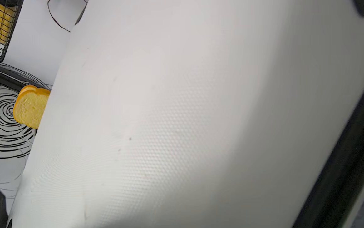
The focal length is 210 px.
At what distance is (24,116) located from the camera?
1.802 feet

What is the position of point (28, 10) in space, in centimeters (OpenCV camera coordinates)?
(-38.7, -24.3, 51.7)

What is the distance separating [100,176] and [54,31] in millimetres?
623

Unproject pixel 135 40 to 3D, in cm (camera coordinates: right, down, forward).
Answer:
(-2.5, -3.5, 11.1)

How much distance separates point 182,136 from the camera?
3.07 inches

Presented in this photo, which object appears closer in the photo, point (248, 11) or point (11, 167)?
point (248, 11)

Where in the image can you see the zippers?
[341,189]

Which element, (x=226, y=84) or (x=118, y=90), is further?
(x=118, y=90)

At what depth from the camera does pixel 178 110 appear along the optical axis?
0.260ft

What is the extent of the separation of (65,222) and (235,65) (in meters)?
0.11

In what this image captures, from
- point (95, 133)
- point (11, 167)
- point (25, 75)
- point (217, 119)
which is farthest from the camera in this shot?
point (25, 75)

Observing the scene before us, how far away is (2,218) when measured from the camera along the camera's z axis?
0.876 ft

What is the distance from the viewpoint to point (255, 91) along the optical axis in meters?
0.08

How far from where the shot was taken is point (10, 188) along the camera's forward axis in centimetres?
64.7

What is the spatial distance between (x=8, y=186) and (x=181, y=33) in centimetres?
86.7

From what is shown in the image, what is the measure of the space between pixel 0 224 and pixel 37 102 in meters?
0.38

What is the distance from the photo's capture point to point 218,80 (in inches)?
3.06

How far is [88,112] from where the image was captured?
123 mm
